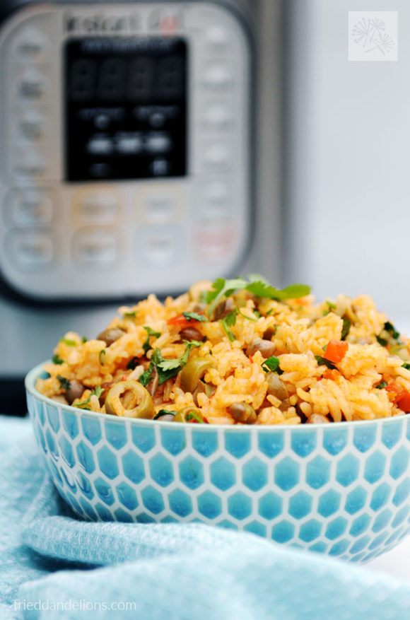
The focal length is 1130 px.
Q1. Given the pressure cooker digital display at pixel [126, 107] and the sliced green olive at pixel [129, 400], return the one closer to the camera.
A1. The sliced green olive

Q2. Would the chopped cilantro at pixel [253, 288] be more than 28 cm from the camera in this shot? True or false?
A2. True

Q3. Please report the distance between the lens and point [367, 180].
A3. 66.7 cm

Q4. Length of the straight line joining the pressure cooker digital display at pixel [126, 107] and the chopped cilantro at pixel [253, 288]?
A4. 17.3 cm

Q5. Can you tell how far point [145, 531] is from the camera?
A5. 34.9 cm

